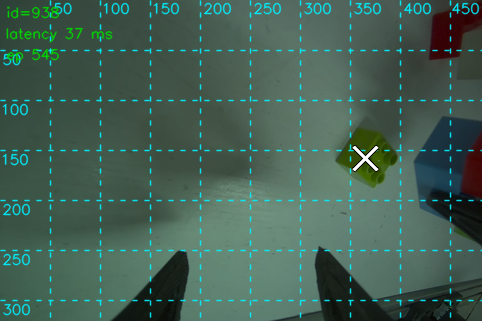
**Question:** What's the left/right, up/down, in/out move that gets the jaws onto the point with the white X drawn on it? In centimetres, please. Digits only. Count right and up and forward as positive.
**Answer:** (8.3, 2.5, 5.8)

